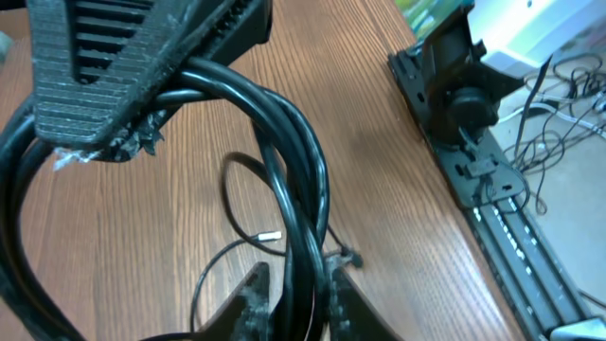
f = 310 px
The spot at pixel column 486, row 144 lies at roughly 35.6 cm from the camera.
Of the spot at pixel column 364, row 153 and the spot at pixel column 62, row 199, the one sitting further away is the spot at pixel column 62, row 199.
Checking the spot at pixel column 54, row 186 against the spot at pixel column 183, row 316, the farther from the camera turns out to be the spot at pixel column 54, row 186.
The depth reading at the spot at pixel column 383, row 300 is 34.1 cm.
